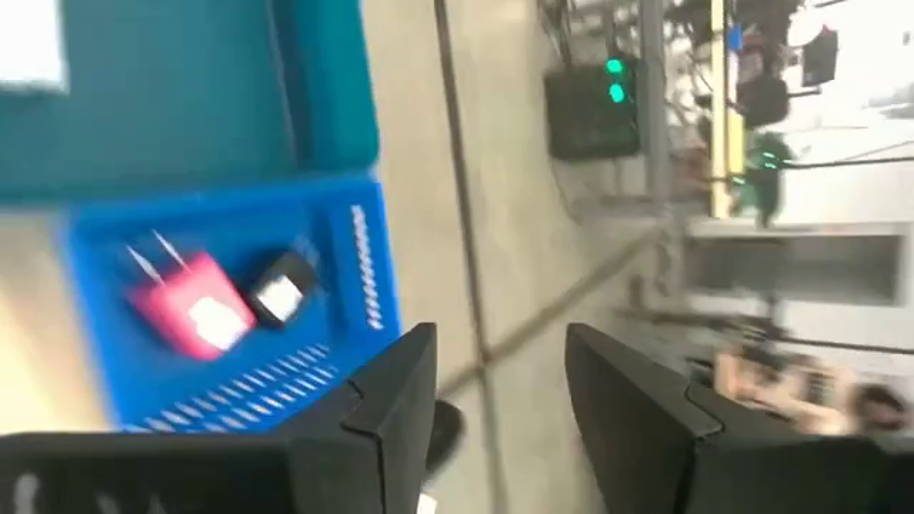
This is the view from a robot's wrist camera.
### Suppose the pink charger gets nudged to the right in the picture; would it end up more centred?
Yes.

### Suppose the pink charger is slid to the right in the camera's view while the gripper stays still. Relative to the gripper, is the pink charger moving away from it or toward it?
Toward it.

